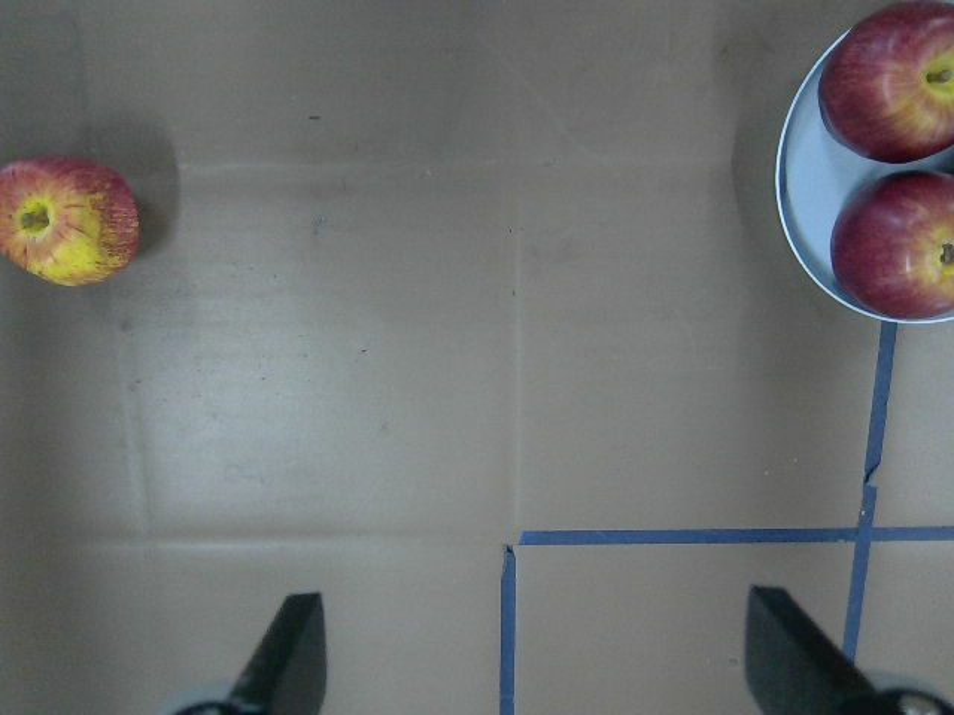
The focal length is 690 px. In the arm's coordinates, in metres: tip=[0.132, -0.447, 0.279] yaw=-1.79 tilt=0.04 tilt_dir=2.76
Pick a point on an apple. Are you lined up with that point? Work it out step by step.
Apple: at (67, 209)
Going straight down, the gripper lands at: (502, 384)
Gap right in the picture ≈ -0.223 m
Gap up in the picture ≈ 0.109 m
Picture right, in the arm's axes = (cos(yaw), sin(yaw)) = (cos(-1.79), sin(-1.79)) = (-0.217, -0.976)
Picture up, in the arm's axes = (-sin(yaw), cos(yaw)) = (0.976, -0.217)
Move = gap right × picture right + gap up × picture up = -0.223 × (-0.217, -0.976) + 0.109 × (0.976, -0.217) = (0.155, 0.194) m
Target = tip + move = (0.132, -0.447) + (0.155, 0.194) = (0.287, -0.253) m
Distance to move = √(0.155² + 0.194²) = 0.248 m
Lined up (within 0.02 m)? 0.248 ≥ 0.02, so no
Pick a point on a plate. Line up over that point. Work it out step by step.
Plate: at (820, 172)
Going straight down, the gripper lands at: (502, 384)
Gap right in the picture ≈ 0.187 m
Gap up in the picture ≈ 0.125 m
Picture right, in the arm's axes = (cos(yaw), sin(yaw)) = (cos(-1.79), sin(-1.79)) = (-0.217, -0.976)
Picture up, in the arm's axes = (-sin(yaw), cos(yaw)) = (0.976, -0.217)
Move = gap right × picture right + gap up × picture up = 0.187 × (-0.217, -0.976) + 0.125 × (0.976, -0.217) = (0.081, -0.210) m
Target = tip + move = (0.132, -0.447) + (0.081, -0.210) = (0.213, -0.657) m
Distance to move = √(0.081² + (-0.210)²) = 0.225 m
Lined up before the move (within 0.02 m)? 0.225 ≥ 0.02, so no
